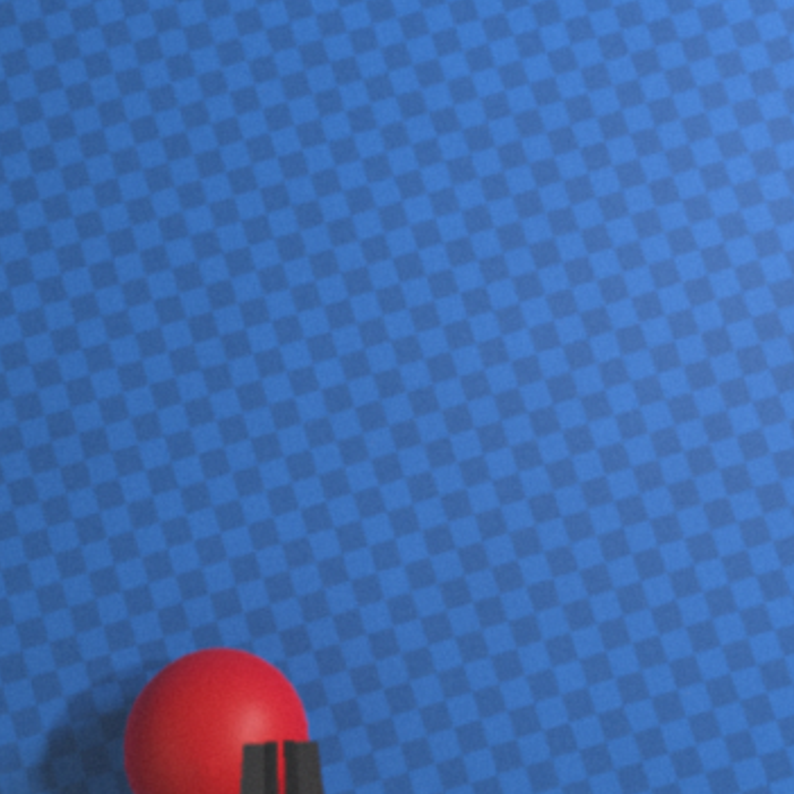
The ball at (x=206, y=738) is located 9.7 cm from the end effector's fingertips.
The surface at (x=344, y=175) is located 26.2 cm from the end effector's fingertips.
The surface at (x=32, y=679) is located 19.2 cm from the end effector's fingertips.
